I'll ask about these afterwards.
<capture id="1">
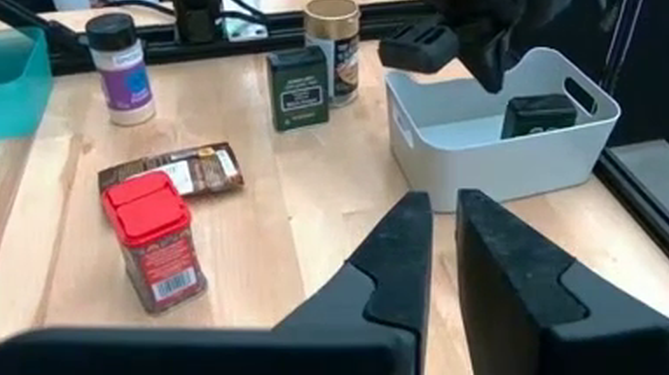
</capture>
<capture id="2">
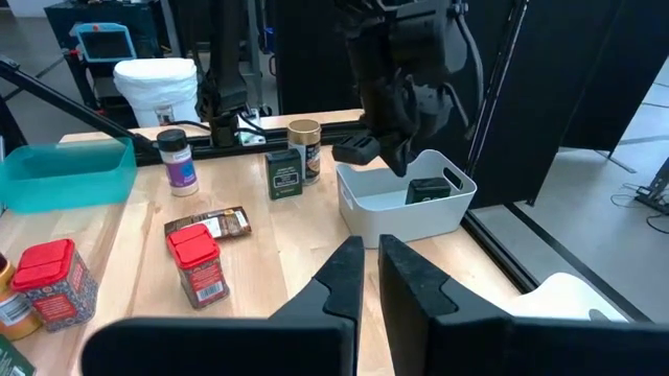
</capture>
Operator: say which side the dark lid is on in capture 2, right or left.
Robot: Left.
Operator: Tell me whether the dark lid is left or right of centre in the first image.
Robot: Left.
